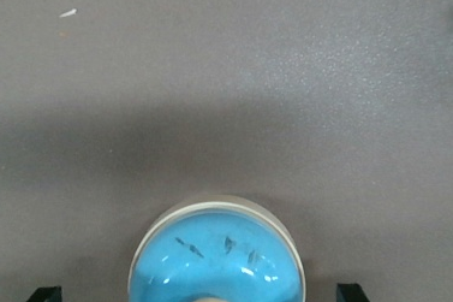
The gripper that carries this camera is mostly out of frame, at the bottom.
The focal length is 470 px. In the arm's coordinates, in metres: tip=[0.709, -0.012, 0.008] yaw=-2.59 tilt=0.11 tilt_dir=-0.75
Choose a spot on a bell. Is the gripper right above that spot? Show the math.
Bell: at (216, 292)
Where the gripper would land: (199, 294)
Gap right in the picture: about 0.007 m
Gap up in the picture: about 0.009 m
Picture right, in the arm's axes = (cos(yaw), sin(yaw)) = (cos(-2.59), sin(-2.59)) = (-0.852, -0.524)
Picture up, in the arm's axes = (-sin(yaw), cos(yaw)) = (0.524, -0.852)
Move = gap right * picture right + gap up * picture up = 0.007 * (-0.852, -0.524) + 0.009 * (0.524, -0.852) = (-0.001, -0.011) m
New position = tip + move = (0.709, -0.012) + (-0.001, -0.011) = (0.708, -0.023) m
Distance to move = sqrt((-0.001)^2 + (-0.011)^2) = 0.011 m
Lined up (within 0.02 m)? 0.011 < 0.02, so yes
